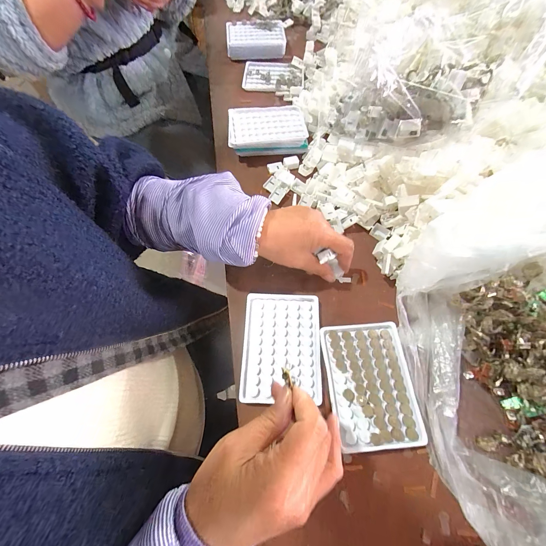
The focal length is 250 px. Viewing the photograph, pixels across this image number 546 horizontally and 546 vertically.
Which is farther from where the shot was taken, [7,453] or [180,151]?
[180,151]

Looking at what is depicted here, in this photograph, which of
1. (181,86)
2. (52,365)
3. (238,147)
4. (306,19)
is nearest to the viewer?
(52,365)

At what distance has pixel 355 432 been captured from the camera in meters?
0.268

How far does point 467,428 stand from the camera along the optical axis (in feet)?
0.921

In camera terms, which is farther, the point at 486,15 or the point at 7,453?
the point at 486,15

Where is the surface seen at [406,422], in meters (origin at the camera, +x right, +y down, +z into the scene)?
(0.145, 0.163, 0.271)

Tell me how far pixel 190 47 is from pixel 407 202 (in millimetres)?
890

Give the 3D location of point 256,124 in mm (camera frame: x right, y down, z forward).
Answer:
(-29, -262, 438)

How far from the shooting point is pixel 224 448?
0.183 meters

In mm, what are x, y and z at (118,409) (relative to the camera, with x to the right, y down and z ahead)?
(-148, 131, 238)

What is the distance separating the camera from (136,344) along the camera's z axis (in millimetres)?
266

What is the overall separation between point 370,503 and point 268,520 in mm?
162

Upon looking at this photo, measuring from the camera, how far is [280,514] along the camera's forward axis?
0.510ft

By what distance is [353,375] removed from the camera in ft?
0.950

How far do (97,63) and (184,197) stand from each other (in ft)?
2.037

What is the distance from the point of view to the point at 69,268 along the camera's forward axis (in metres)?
0.193

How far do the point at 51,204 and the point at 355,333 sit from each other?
13.09 inches

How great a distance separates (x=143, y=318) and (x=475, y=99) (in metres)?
0.500

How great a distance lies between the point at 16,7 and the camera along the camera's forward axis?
17.59 inches

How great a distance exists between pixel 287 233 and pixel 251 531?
252 mm

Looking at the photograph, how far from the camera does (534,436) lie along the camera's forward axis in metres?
0.261

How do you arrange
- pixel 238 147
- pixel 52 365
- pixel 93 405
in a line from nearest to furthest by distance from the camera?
pixel 52 365
pixel 93 405
pixel 238 147
